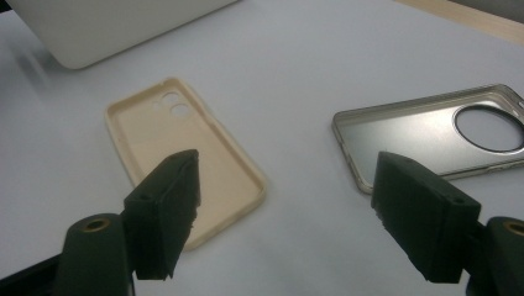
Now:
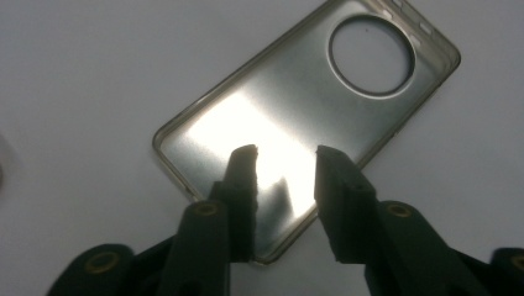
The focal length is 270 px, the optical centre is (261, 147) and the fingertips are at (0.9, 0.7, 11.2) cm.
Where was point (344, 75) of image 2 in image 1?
[463, 134]
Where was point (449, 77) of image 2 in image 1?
out of view
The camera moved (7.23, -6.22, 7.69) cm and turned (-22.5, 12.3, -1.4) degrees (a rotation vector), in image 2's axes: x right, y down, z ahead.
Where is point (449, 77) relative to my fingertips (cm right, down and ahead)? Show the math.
Same point in image 1: out of view, so can't triangulate
Depth ≈ 15.8 cm
Right of the camera = (x − centre x) × depth / focal length = (449 − 261) × 15.8 / 270 = 11.0 cm
Down from the camera = (y − centre y) × depth / focal length = (77 − 147) × 15.8 / 270 = -4.1 cm
Offset = (right, down, depth) − fingertips = (11.0, -4.1, 15.8) − (0.9, 0.7, 11.2) = (10.1, -4.8, 4.6) cm
Is that point where the fingertips would close? no
